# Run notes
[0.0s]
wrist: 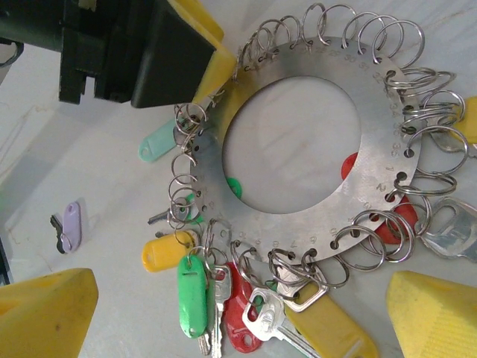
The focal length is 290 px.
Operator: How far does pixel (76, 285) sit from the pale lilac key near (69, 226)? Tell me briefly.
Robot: My estimate is 21.6 cm.
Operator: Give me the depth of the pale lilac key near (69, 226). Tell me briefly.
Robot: Roughly 27.1 cm.
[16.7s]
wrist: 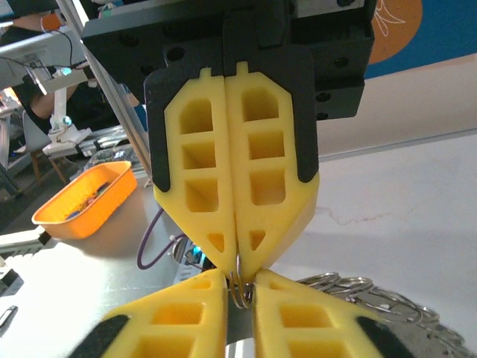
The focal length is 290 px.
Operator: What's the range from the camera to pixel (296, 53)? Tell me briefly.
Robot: Somewhere near 8.4 cm.
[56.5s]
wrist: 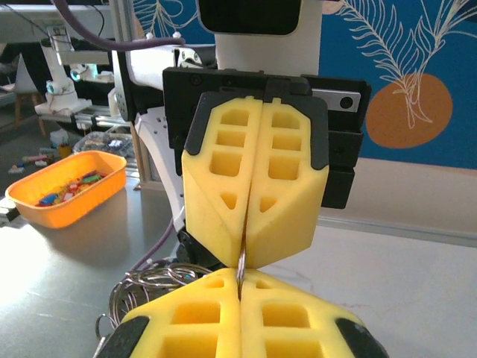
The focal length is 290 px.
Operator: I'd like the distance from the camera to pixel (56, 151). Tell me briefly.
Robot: I'd say 270.2 cm.
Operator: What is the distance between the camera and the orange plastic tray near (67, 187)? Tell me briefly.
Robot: It's roughly 73.3 cm from the lens.
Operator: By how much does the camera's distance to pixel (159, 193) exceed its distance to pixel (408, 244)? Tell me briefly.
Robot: That's about 13.7 cm.
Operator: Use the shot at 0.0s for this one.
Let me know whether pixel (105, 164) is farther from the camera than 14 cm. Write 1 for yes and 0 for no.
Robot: 1
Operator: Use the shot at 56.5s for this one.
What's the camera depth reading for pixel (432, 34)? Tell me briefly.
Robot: Roughly 52.3 cm.
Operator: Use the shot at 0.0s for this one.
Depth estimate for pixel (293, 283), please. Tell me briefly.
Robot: About 15.1 cm from the camera.
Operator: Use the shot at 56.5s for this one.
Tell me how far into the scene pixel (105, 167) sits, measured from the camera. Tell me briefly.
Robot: Depth: 78.1 cm.
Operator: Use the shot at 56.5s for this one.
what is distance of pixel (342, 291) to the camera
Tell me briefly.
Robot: Approximately 50.6 cm.
